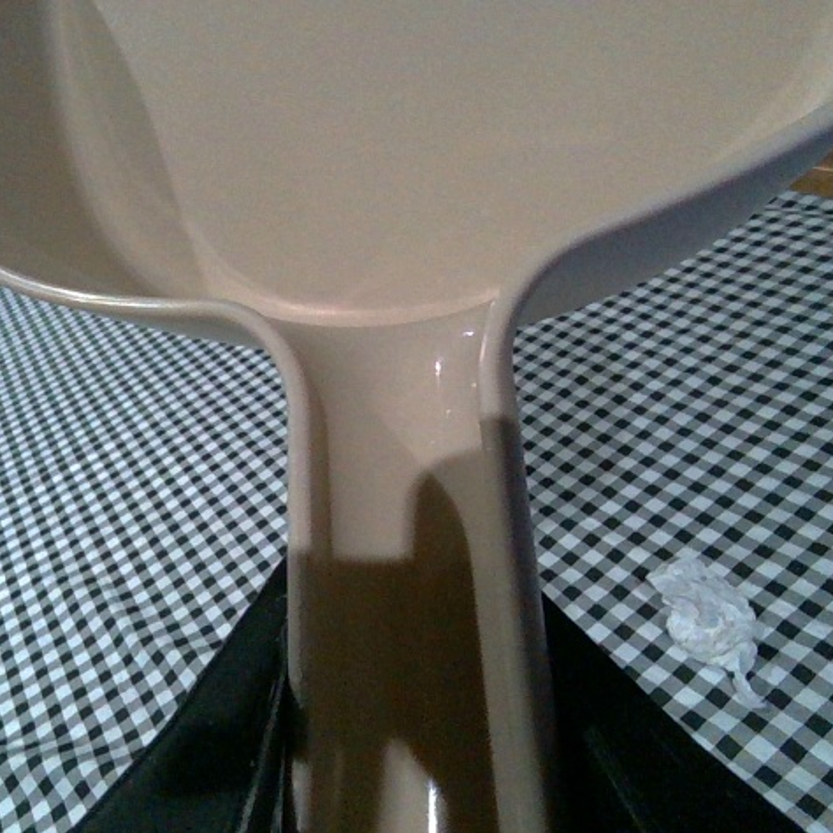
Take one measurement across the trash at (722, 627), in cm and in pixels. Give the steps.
True span ≈ 4.7 cm
Edge pixels: (686, 654), (750, 608)
Apparent span = √((750 - 686)² + (654 - 608)²) = 79 px
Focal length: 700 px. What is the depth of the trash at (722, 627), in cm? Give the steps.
Depth = focal length · true span / apparent span = 700 · 4.7 / 79 = 41.6 cm
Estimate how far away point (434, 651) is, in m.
0.082
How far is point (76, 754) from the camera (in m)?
0.478
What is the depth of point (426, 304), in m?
0.155
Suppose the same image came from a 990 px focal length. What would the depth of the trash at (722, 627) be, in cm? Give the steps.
Depth = focal length · true span / apparent span = 990 · 4.7 / 79 = 58.9 cm
